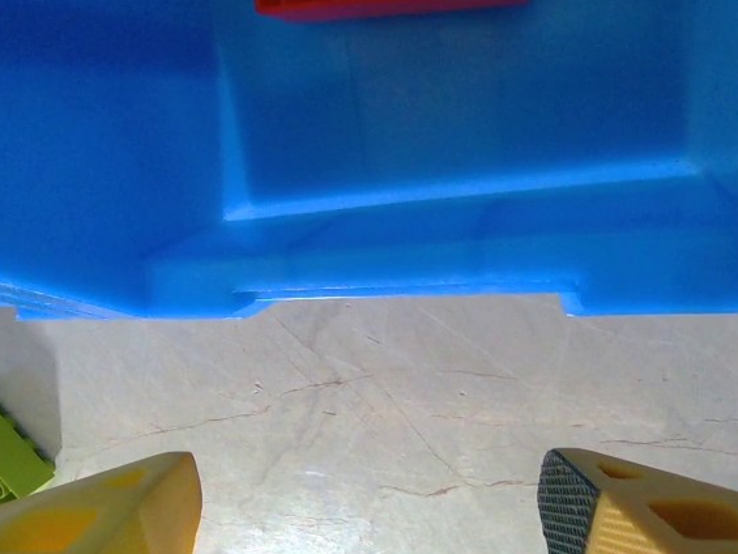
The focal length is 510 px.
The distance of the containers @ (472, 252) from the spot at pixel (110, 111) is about 8.9 centimeters.
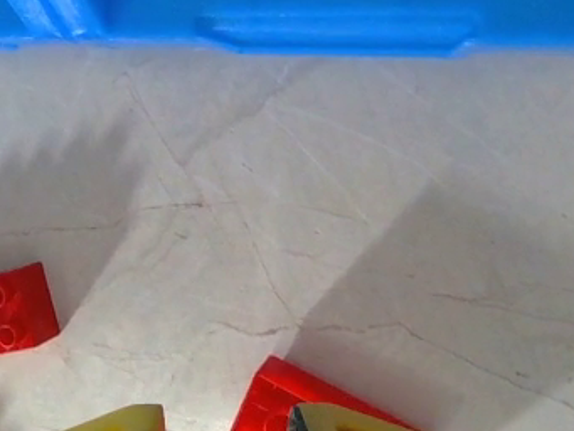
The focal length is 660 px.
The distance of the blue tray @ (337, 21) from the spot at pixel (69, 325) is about 16.8 centimeters.
